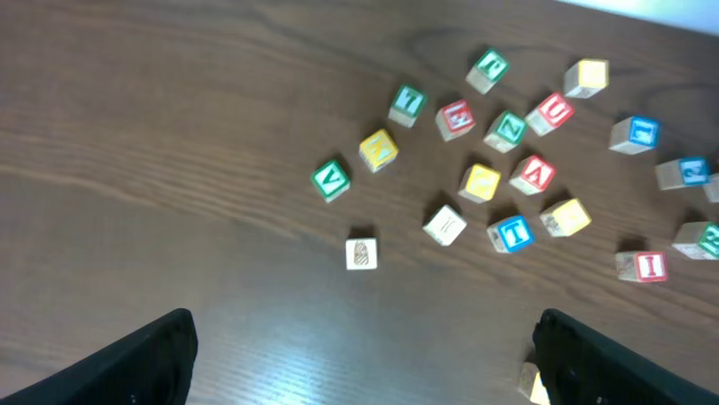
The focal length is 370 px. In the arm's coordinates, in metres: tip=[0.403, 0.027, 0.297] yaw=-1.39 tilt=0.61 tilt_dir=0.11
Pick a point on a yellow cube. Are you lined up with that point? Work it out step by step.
Yellow cube: pixel (378, 147)
Where the gripper would land if lowered straight down: (347, 276)
Error right in the image ≈ 0.030 m
Error up in the image ≈ 0.134 m
Image right, in the arm's axes = (cos(yaw), sin(yaw)) = (cos(-1.39), sin(-1.39)) = (0.180, -0.984)
Image up, in the arm's axes = (-sin(yaw), cos(yaw)) = (0.984, 0.180)
Move = error right × image right + error up × image up = 0.030 × (0.180, -0.984) + 0.134 × (0.984, 0.180) = (0.137, -0.005) m
Target = tip + move = (0.403, 0.027) + (0.137, -0.005) = (0.540, 0.022) m
Length of the move = √(0.137² + (-0.005)²) = 0.137 m
Lined up (within 0.02 m)? 0.137 ≥ 0.02, so no
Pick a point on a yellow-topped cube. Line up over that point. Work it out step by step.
Yellow-topped cube: pixel (565, 218)
Where the gripper would land if lowered straight down: (347, 276)
Error right in the image ≈ 0.227 m
Error up in the image ≈ 0.062 m
Image right, in the arm's axes = (cos(yaw), sin(yaw)) = (cos(-1.39), sin(-1.39)) = (0.180, -0.984)
Image up, in the arm's axes = (-sin(yaw), cos(yaw)) = (0.984, 0.180)
Move = error right × image right + error up × image up = 0.227 × (0.180, -0.984) + 0.062 × (0.984, 0.180) = (0.102, -0.212) m
Target = tip + move = (0.403, 0.027) + (0.102, -0.212) = (0.505, -0.185) m
Length of the move = √(0.102² + (-0.212)²) = 0.235 m
Lined up already (within 0.02 m)? 0.235 ≥ 0.02, so no
